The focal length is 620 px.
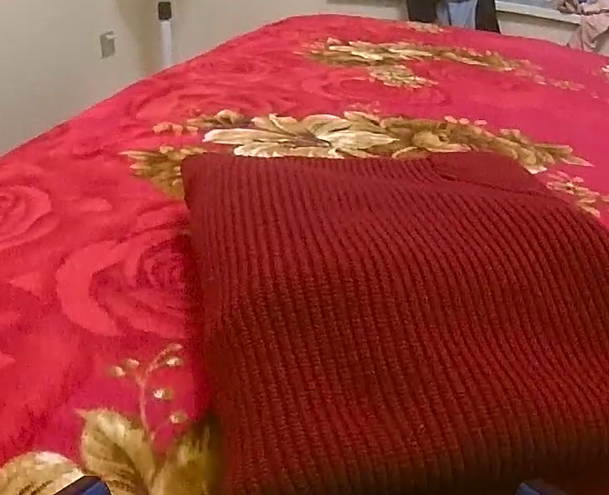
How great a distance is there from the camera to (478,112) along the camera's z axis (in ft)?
2.815

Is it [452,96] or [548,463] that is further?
[452,96]

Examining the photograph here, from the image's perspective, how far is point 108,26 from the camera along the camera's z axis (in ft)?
7.061

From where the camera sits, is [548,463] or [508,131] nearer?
[548,463]

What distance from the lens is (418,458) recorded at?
22.2cm

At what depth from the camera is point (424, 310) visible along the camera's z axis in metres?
0.263

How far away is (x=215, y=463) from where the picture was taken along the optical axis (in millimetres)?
283

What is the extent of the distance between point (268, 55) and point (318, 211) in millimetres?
898

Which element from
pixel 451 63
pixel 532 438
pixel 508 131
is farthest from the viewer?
pixel 451 63

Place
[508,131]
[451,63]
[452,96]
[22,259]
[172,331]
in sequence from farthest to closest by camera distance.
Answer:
[451,63] > [452,96] > [508,131] > [22,259] > [172,331]

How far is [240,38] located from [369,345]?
1243 mm

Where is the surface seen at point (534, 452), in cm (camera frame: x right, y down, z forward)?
(9.1, 7.9, 22.2)

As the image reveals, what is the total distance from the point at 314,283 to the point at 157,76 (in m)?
0.863

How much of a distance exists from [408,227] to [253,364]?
110mm

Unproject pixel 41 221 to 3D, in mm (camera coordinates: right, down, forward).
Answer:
(-232, -28, 514)

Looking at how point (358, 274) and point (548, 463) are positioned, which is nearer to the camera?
point (548, 463)

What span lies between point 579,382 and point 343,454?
0.347ft

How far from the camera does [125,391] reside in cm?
32.6

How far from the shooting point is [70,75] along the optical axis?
6.583 ft

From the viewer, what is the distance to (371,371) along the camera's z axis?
9.71 inches

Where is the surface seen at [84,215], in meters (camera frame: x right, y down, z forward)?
(-0.194, -0.032, 0.525)

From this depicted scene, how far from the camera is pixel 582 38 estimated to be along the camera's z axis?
192.5 cm

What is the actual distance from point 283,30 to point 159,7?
885 mm
